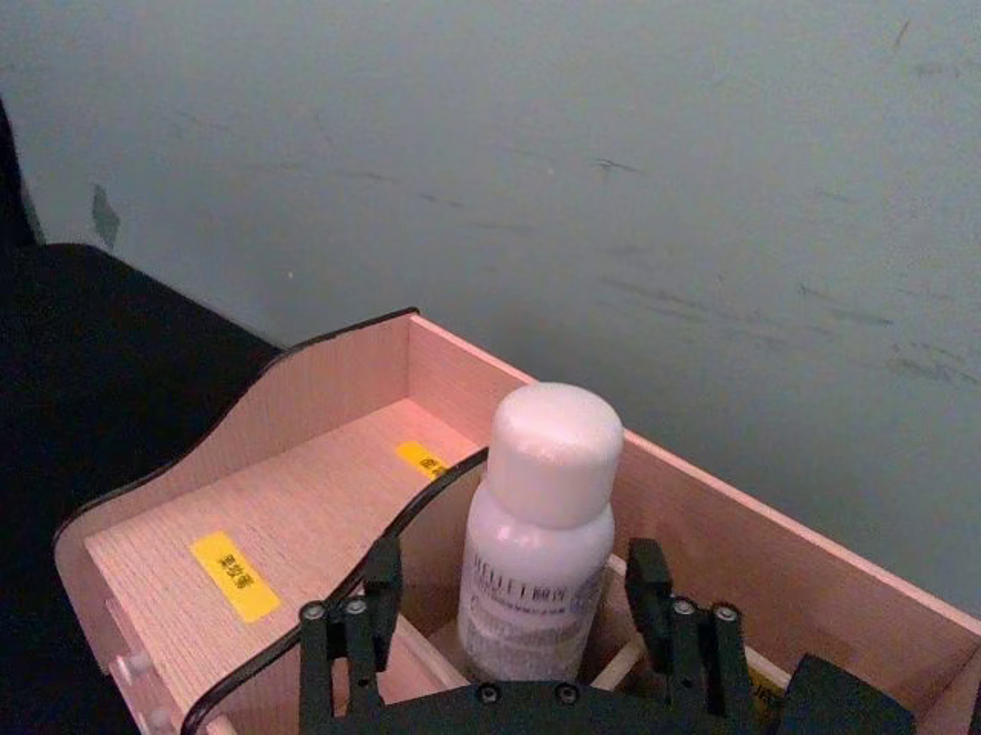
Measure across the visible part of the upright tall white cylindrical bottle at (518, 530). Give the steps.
Physical span ≈ 4.2 cm
Edge pixels: (466, 525), (612, 540)
Span in the image = √((612 − 466)² + (540 − 525)²) = 147 px
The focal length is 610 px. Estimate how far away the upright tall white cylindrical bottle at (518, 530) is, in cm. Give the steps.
Depth = focal length × physical span / span in the image = 610 × 4.2 / 147 = 17.4 cm
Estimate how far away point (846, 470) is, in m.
0.29
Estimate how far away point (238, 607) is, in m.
0.23
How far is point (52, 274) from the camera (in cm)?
65.2
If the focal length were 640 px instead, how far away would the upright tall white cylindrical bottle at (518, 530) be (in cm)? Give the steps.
Depth = focal length × physical span / span in the image = 640 × 4.2 / 147 = 18.3 cm
